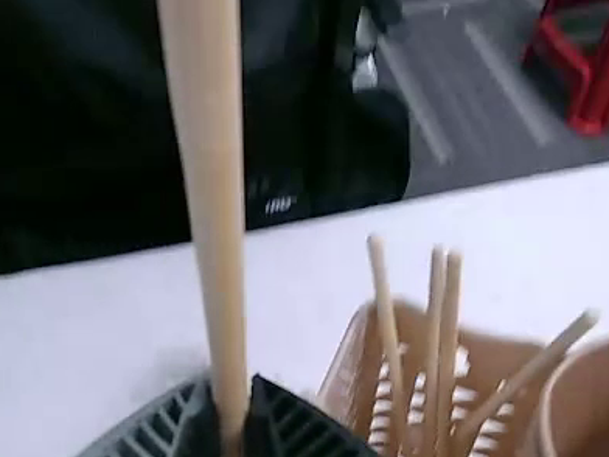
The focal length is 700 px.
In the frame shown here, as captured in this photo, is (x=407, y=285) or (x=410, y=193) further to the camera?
(x=410, y=193)

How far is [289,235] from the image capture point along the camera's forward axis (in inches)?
19.57

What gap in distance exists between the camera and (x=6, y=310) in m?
0.46

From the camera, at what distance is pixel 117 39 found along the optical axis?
26.09 inches

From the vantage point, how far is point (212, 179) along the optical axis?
99 mm

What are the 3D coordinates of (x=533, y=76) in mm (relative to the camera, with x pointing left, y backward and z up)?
(-562, -1790, 371)

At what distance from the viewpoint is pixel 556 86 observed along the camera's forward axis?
1.77 m

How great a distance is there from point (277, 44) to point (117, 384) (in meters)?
0.41

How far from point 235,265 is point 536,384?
18.8 centimetres

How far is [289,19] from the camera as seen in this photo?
698mm

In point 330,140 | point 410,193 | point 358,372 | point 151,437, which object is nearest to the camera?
point 151,437

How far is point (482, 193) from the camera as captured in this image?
0.52 m

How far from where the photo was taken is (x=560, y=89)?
1758 mm

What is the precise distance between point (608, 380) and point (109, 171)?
62.1cm

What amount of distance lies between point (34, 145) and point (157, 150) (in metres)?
0.13

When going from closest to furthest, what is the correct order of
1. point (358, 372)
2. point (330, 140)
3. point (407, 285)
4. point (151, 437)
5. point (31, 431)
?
1. point (151, 437)
2. point (358, 372)
3. point (31, 431)
4. point (407, 285)
5. point (330, 140)

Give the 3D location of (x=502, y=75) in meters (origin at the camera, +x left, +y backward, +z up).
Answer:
(-0.489, -1.796, 0.377)

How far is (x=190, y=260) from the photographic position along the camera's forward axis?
48.5 cm

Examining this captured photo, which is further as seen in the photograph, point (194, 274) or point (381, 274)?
point (194, 274)

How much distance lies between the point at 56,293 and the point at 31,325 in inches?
1.13

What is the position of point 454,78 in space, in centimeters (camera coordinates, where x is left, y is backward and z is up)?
(-37.0, -179.0, 37.0)

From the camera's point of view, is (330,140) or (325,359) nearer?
(325,359)

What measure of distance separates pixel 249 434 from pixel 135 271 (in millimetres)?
374
